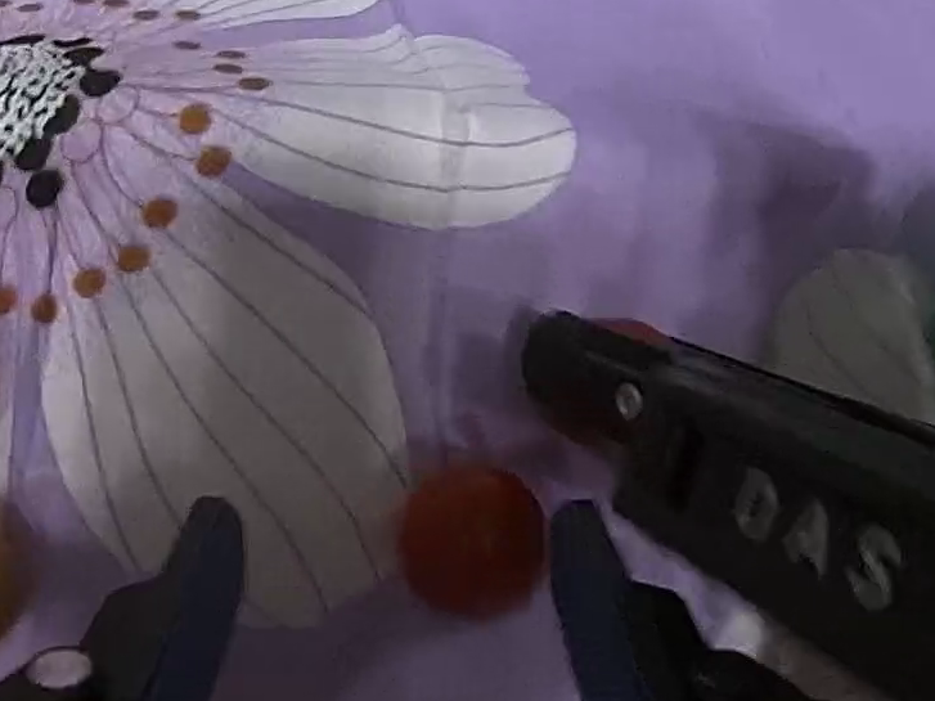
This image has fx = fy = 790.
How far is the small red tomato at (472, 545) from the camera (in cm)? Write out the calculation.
True span ≈ 2.7 cm
Opposite edges: (472, 464), (472, 616)
Apparent span = 616 - 464 = 152 px
Distance = focal length · true span / apparent span = 790 · 2.7 / 152 = 14.0 cm
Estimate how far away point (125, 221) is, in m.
0.142
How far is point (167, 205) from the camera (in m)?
0.143
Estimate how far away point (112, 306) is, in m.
0.145
